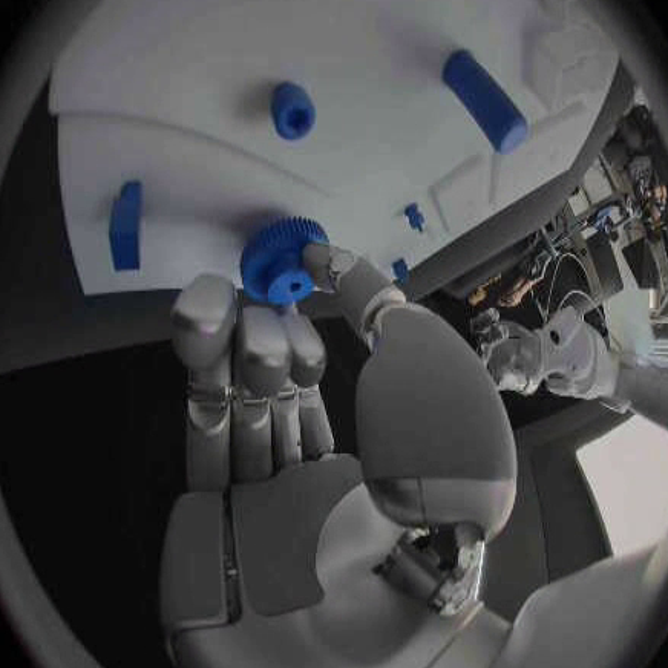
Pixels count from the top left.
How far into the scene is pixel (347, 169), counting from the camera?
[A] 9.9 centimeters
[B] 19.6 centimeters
A
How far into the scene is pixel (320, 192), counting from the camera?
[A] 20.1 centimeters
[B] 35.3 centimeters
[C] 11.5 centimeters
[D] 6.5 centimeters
C
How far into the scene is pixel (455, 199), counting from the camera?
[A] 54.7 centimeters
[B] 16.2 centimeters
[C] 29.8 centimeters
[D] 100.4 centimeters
B
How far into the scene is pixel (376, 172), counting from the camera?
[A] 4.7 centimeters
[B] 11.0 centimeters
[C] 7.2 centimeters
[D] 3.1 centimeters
B
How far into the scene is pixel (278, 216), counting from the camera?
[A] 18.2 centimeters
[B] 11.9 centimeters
B
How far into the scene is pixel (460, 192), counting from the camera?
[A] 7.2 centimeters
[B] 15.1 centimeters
B
